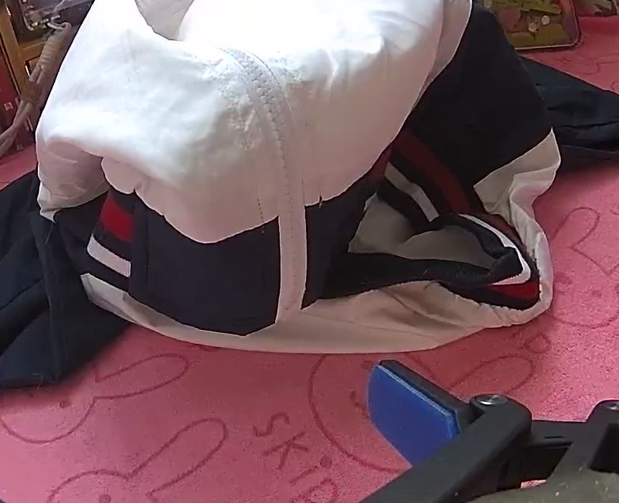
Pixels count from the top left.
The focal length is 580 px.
**Question:** Estimate the camera's range to the surface at (493, 372). Answer in m. Just the number.
**Answer:** 0.265

**Question:** How much distance separates the camera from the surface at (1, 125) (m)? Just the number.
**Answer:** 0.459

**Question:** Camera-to-surface at (49, 497) range (m)? Just the number.
**Answer:** 0.219

**Question:** what depth is the surface at (18, 250) at
Answer in m. Just the number.
**Answer:** 0.306

**Question:** Determine whether the surface at (568, 382) is positioned at a distance of less than 0.6 m from the camera. Write 1 for yes and 0 for no.
**Answer:** 1

**Question:** Please report how much more distance separates the camera from the surface at (460, 8) than from the surface at (182, 494). Answer in m. Just the number.
**Answer:** 0.074

**Question:** Give the 3D distance separating the surface at (49, 497) and the surface at (460, 8). Answer in m. Just the number.
**Answer:** 0.326

